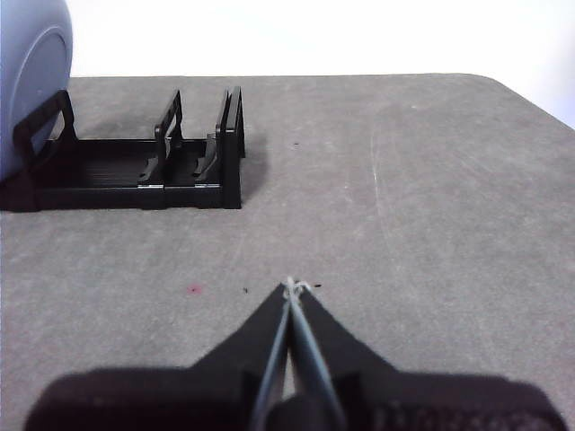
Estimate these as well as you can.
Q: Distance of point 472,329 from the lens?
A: 26.5 centimeters or so.
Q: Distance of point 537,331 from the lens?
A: 26.6 centimeters or so.
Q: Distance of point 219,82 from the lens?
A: 68.4 centimeters or so.
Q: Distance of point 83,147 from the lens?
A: 44.3 centimeters or so.
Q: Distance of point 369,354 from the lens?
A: 8.7 centimeters or so.
